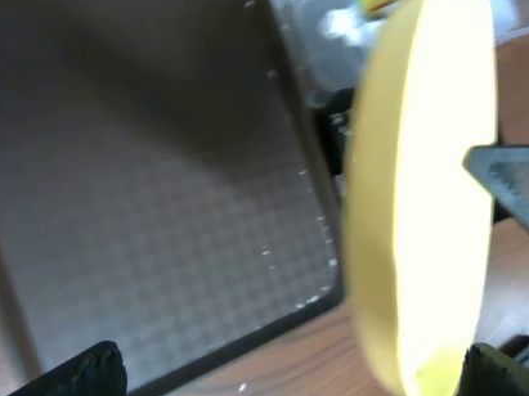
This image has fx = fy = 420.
1. in my own camera frame should I move up or down so I'm pointing straight at the yellow plate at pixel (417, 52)
up
2. Relative to the gripper, how far over to the left or right is the yellow plate?
right 4.1 cm
